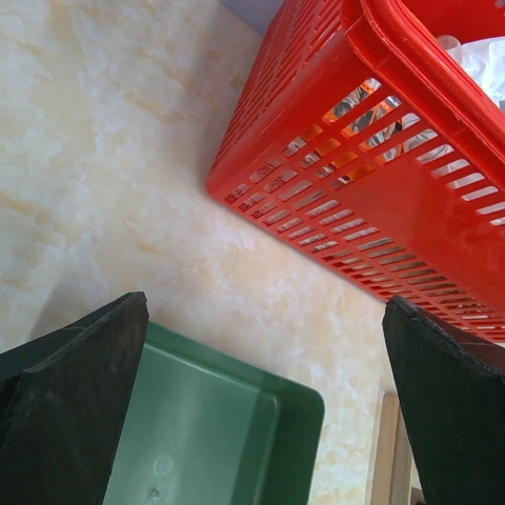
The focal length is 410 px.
### fingertips—the red basket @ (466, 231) distance (cm)? Roughly is fine.
21 cm, roughly.

### How far should I advance the hand so its fingertips are level with the green tray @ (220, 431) (cm)? Roughly is fine.
2 cm from the fingertips.

### Could you tell me how far to the left or right the green tray is from the fingers (cm)? Roughly is fine.
It comes to 3 cm left.

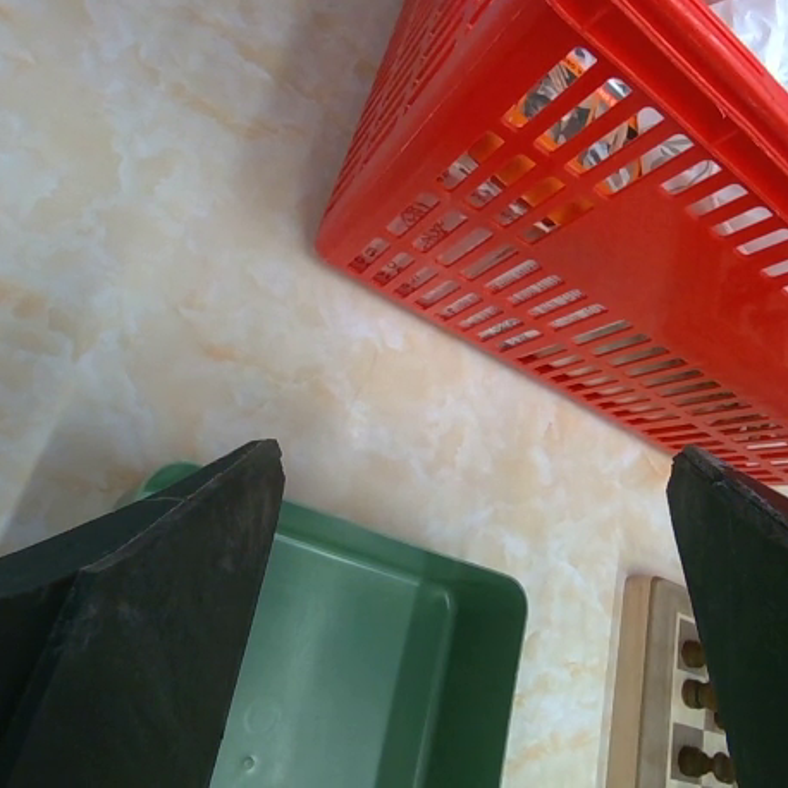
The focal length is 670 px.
### fingertips—the red basket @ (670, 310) distance (cm)? Roughly is fine.
20 cm, roughly.

### How far should I advance the hand so its fingertips are level with the green tray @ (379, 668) (cm)? Roughly is fine.
2 cm from the fingertips.

### Could you tell me how far to the left or right the green tray is from the fingers (cm)? Roughly is fine.
It comes to 4 cm left.

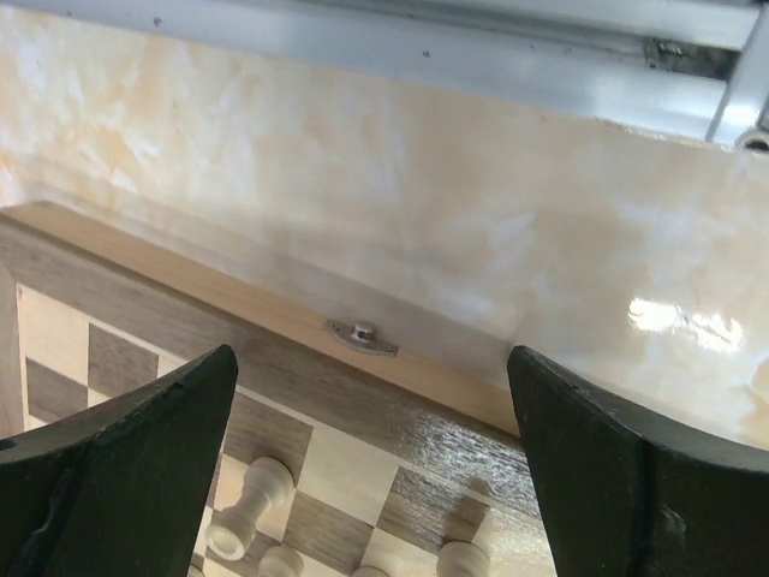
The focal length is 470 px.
### fingertips—the metal latch distance (cm)? Roughly is fine.
1 cm, roughly.

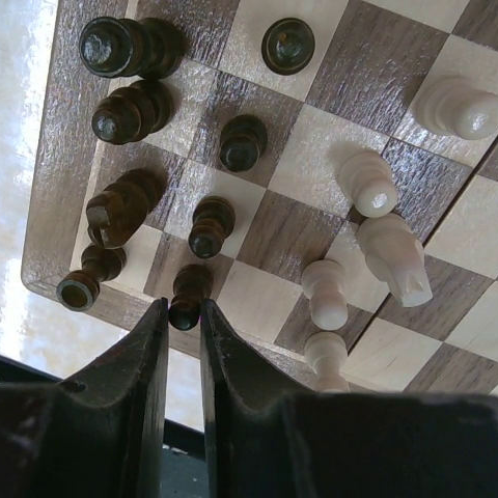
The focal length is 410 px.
### fingertips—the board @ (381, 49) distance (cm)? Roughly is fine.
10 cm, roughly.

